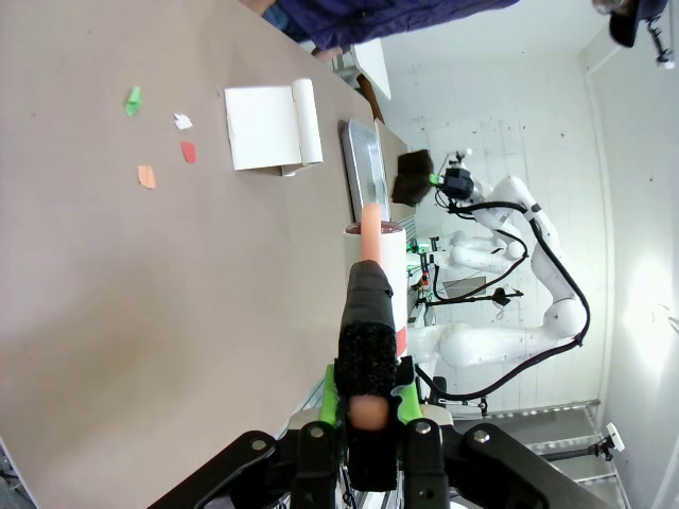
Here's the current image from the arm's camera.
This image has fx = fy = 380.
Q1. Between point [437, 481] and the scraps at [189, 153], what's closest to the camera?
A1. Point [437, 481].

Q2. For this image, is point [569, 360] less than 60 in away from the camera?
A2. Nope.

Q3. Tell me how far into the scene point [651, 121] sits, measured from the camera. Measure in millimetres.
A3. 2132 mm.

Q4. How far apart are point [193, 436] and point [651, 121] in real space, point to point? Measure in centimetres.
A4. 336.1 cm.

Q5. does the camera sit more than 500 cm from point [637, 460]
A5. Nope.

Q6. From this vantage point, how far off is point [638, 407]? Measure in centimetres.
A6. 255.1 cm.

